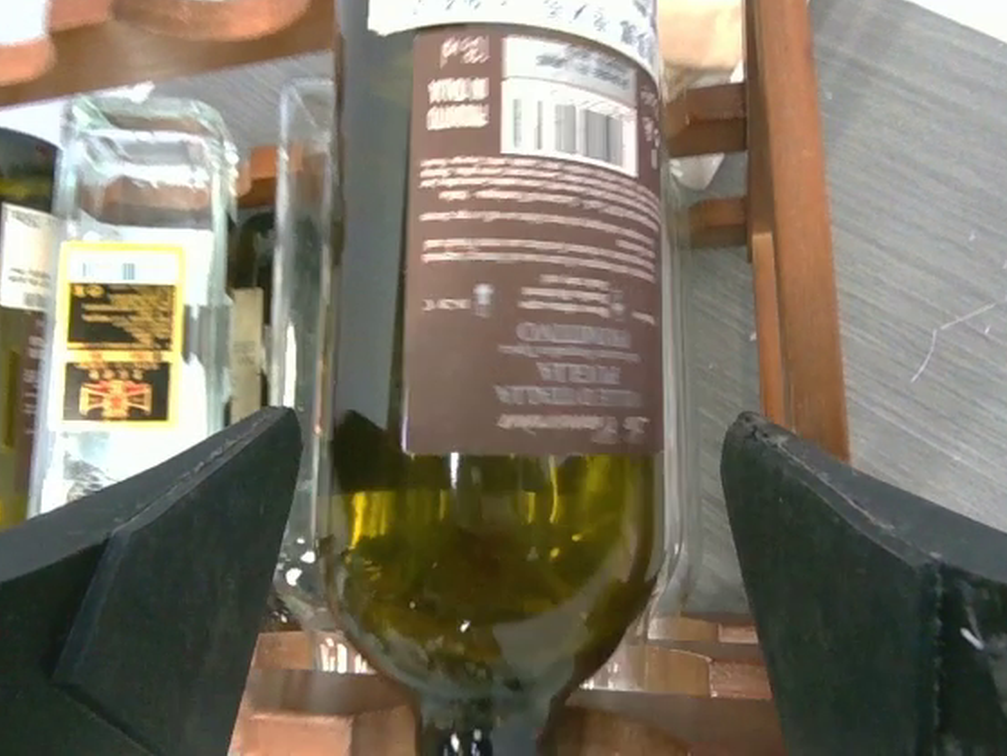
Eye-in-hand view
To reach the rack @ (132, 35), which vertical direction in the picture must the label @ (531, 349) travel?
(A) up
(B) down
A
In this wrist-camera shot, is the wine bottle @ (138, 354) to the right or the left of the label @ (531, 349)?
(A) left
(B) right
A
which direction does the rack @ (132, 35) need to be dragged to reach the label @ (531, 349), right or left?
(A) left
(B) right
B
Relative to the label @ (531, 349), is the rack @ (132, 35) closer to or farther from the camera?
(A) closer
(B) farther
B
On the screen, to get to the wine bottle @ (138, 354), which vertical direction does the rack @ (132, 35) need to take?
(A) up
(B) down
B
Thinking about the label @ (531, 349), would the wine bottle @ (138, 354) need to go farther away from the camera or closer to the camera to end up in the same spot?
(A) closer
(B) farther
A
